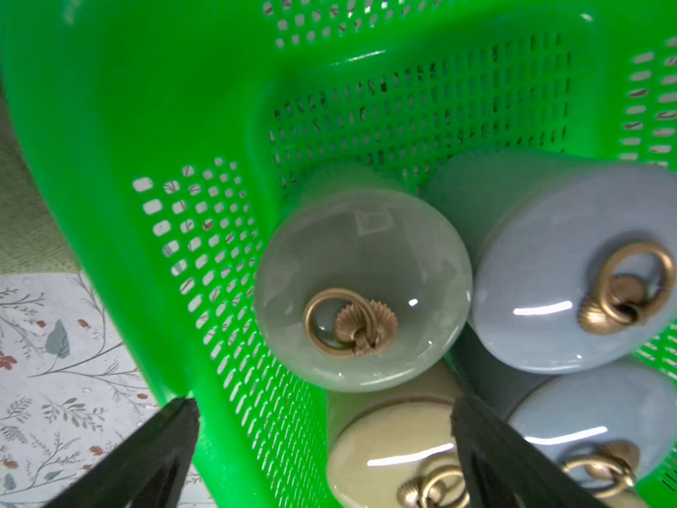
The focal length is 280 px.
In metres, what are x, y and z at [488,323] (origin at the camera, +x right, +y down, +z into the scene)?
(0.055, 0.024, 0.106)

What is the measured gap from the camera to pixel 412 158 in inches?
6.49

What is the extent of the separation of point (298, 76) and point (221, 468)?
0.587ft

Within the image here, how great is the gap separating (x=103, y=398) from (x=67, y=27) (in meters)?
0.26

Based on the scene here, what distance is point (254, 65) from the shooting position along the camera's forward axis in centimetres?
13.6

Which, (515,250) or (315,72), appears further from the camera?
(315,72)

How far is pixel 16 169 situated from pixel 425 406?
19.3cm

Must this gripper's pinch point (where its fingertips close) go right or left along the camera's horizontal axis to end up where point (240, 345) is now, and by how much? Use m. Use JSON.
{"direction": "left", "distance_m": 0.046}

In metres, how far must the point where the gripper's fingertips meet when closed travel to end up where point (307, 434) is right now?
0.12

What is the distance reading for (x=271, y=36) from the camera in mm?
127

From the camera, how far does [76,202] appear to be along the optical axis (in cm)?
8.0

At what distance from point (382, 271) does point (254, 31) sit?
11.0 cm

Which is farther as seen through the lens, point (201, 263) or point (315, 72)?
point (315, 72)

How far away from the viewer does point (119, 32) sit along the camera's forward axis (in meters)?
0.08

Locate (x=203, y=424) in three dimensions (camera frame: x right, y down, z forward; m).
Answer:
(-0.054, 0.064, 0.114)

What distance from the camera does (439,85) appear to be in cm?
15.2

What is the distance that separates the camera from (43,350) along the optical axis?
209 millimetres

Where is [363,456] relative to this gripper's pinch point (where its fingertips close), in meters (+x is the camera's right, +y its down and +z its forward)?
(0.012, 0.033, 0.029)

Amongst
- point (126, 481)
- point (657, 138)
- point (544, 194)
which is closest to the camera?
point (126, 481)

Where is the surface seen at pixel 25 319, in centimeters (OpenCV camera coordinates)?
(-22.4, 4.4, 20.0)

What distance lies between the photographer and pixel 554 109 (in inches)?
6.27

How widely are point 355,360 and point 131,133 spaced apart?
104 mm

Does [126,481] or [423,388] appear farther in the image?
[423,388]

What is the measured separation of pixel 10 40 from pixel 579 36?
0.726 ft

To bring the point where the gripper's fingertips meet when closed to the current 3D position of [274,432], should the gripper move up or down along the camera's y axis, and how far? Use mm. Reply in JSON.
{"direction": "down", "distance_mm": 42}

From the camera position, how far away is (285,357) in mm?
106

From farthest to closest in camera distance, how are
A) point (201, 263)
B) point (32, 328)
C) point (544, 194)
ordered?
point (32, 328) > point (201, 263) > point (544, 194)
